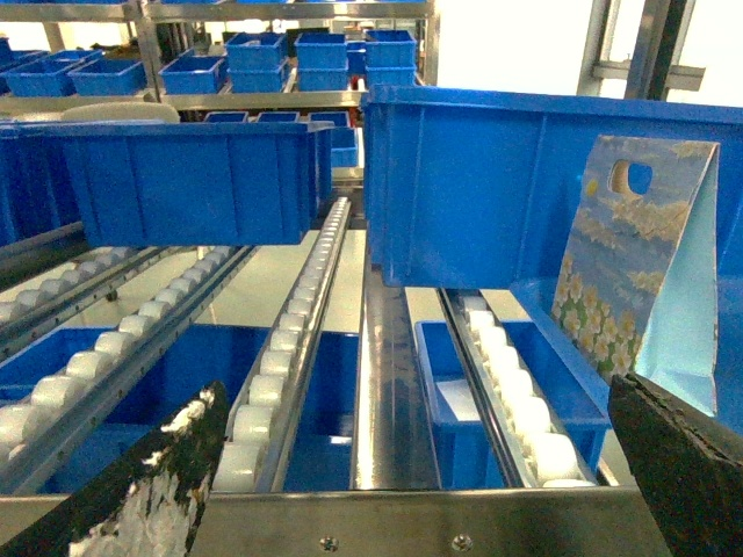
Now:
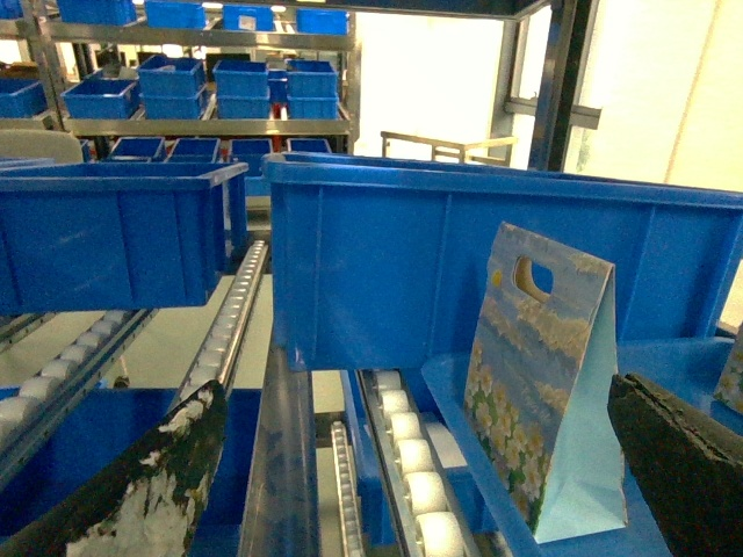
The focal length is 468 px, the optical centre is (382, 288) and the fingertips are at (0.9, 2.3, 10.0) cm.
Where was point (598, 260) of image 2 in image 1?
[702, 143]
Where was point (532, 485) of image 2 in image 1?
[621, 368]
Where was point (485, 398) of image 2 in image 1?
[575, 305]
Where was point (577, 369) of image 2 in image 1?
[674, 249]
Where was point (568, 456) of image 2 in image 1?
[658, 343]
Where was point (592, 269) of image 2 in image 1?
[695, 153]
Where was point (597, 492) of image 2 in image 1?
[686, 381]
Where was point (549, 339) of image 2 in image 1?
[645, 229]
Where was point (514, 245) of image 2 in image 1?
[612, 152]
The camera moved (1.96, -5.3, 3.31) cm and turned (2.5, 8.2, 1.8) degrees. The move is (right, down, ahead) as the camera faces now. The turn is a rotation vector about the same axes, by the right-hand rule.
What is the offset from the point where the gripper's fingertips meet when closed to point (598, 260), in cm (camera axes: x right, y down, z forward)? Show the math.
In image 1: (702, 143)
Lens distortion: small
Corrected for the turn = (702, 143) rotated by (-2.5, -8.2, -1.8) degrees = (605, 168)
Disparity in y = 168 − 260 = -92 px
Pixels from centre = 168 − 288 = -120 px
Depth = (focal length × move down − pixels from centre × move ahead) ÷ disparity = (468 × (-5.3) − (-120) × 3.31) ÷ (-92) = (-2480.4 − (-397.2)) ÷ (-92) = -2083.2 ÷ (-92) = 22.6 cm
Right of the camera = (x − centre x) × depth ÷ focal length = (598 − 382) × 22.6 ÷ 468 = 10.4 cm
Down from the camera = (y − centre y) × depth ÷ focal length = (260 − 288) × 22.6 ÷ 468 = -1.4 cm
From the fingertips = (right, down, depth) − fingertips = (10.4, -1.4, 22.6) − (0.9, 2.3, 10.0) = (9.5, -3.7, 12.6) cm
Between the fingers? no
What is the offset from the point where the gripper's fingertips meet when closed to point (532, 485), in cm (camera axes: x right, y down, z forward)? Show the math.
In image 1: (621, 368)
Lens distortion: small
Corrected for the turn = (621, 368) rotated by (-2.5, -8.2, -1.8) degrees = (546, 378)
Disparity in y = 378 − 485 = -107 px
Pixels from centre = 378 − 288 = 90 px
Depth = (focal length × move down − pixels from centre × move ahead) ÷ disparity = (468 × (-5.3) − 90 × 3.31) ÷ (-107) = (-2480.4 − 297.9) ÷ (-107) = -2778.3 ÷ (-107) = 26.0 cm
Right of the camera ≈ 8.4 cm
Down from the camera ≈ 11.1 cm
From the fingertips = (right, down, depth) − fingertips = (8.4, 11.1, 26.0) − (0.9, 2.3, 10.0) = (7.5, 8.8, 16.0) cm
Between the fingers? no
